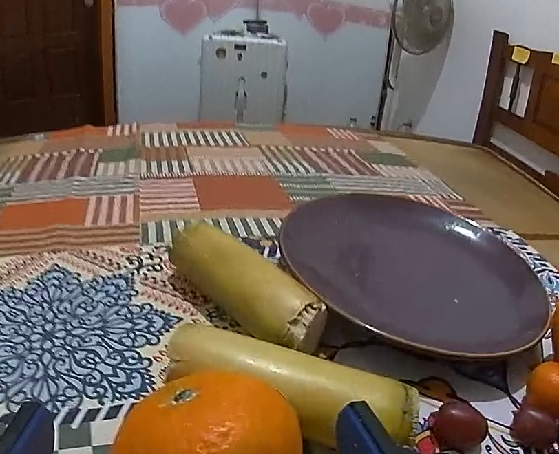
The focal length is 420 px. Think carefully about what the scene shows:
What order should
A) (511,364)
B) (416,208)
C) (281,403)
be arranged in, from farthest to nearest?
(416,208) → (511,364) → (281,403)

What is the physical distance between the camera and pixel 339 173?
40.50 inches

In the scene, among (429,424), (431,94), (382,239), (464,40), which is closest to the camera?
(429,424)

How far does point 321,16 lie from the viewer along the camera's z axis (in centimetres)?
202.6

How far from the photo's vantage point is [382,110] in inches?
84.59

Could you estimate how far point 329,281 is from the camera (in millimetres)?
255

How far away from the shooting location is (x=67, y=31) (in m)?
2.136

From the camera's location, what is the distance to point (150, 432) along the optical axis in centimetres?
10.3

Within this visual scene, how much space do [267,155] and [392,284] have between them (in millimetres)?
844

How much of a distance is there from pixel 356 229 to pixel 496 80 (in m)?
1.628

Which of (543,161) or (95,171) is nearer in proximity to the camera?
(95,171)

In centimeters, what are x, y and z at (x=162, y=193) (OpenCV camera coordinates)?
(-22.5, -6.8, 80.8)

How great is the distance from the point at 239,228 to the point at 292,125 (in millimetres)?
754

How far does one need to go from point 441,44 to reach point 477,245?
6.310ft

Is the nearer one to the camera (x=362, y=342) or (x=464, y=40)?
(x=362, y=342)

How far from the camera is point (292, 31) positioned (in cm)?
202.6

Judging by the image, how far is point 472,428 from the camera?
16.2 centimetres

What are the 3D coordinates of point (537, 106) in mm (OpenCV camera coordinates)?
(1007, -496, 1369)

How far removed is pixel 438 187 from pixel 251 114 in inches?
38.14

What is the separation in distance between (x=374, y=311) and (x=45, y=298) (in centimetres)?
19.8

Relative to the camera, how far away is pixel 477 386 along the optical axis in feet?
0.672

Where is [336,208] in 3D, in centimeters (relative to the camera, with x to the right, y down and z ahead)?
(4.6, -1.6, 33.5)

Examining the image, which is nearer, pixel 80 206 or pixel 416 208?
pixel 416 208
